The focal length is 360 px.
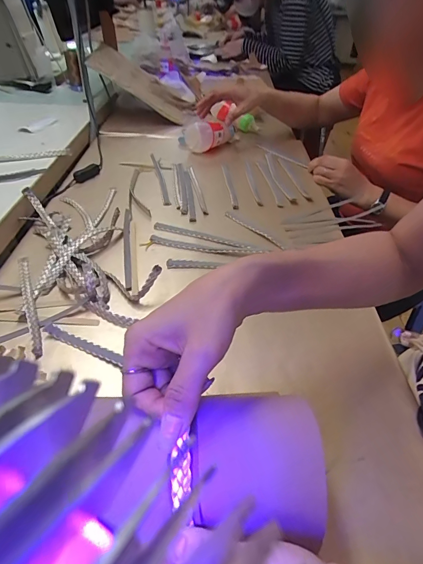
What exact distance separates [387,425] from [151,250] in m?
0.386

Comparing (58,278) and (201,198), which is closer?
(58,278)

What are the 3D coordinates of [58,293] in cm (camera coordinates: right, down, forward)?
(-20.5, 1.5, 47.7)

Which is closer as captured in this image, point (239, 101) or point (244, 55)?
point (239, 101)

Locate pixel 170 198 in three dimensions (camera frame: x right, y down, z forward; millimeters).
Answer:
(-78, -157, 670)

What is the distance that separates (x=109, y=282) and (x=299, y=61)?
1536 mm

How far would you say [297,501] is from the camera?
21.9cm

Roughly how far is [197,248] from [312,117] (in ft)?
2.005

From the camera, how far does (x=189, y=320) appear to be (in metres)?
0.230

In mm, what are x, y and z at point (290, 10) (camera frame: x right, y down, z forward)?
(329, -1132, 1483)

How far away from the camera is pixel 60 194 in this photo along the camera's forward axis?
2.190 feet

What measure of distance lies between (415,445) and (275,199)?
466mm

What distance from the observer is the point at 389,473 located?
1.064ft

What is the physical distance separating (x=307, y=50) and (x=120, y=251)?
1.493 metres

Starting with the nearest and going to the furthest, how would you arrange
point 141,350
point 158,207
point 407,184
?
point 141,350 → point 158,207 → point 407,184

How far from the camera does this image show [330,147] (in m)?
2.620

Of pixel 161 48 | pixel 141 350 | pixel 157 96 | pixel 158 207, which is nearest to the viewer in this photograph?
pixel 141 350

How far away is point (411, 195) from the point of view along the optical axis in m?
0.725

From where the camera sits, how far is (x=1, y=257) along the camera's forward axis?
517mm

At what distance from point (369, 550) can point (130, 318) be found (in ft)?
1.049

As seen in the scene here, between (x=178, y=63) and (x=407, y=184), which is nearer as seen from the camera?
(x=407, y=184)

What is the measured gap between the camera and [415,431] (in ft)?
1.155

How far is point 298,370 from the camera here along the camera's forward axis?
1.321 feet
